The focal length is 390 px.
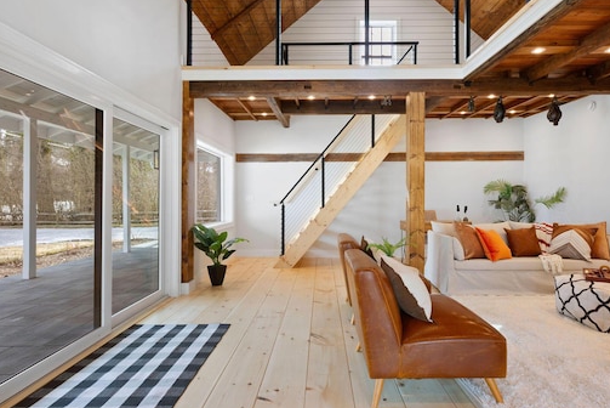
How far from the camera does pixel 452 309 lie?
101 inches

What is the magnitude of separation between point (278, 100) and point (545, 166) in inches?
204

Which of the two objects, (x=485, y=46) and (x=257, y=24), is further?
(x=257, y=24)

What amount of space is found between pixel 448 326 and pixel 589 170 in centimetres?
543

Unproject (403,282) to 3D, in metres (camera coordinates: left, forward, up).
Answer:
(-0.60, 2.33, -0.47)

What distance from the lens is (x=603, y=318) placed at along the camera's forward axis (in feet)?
10.7

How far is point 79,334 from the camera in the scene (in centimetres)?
315

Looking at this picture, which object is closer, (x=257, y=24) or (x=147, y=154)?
(x=147, y=154)

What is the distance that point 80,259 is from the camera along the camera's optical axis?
3205 millimetres

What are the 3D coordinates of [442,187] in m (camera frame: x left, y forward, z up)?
(-2.88, 7.99, 0.35)

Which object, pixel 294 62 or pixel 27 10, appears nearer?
pixel 27 10

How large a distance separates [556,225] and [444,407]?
3.81 metres

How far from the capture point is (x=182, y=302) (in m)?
4.59

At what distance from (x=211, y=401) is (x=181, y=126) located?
350cm

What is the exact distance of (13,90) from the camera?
99.0 inches

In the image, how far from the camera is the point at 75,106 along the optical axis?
3.08 metres

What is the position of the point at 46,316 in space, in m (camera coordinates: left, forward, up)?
(1.84, 2.89, -0.80)

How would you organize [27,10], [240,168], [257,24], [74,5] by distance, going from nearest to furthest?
[27,10]
[74,5]
[257,24]
[240,168]

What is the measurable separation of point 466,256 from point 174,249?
11.8 ft

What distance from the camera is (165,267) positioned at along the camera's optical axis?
4.83 metres

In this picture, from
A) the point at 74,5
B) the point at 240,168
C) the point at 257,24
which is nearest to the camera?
the point at 74,5

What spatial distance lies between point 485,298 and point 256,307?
2.67m

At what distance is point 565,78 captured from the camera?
15.9ft
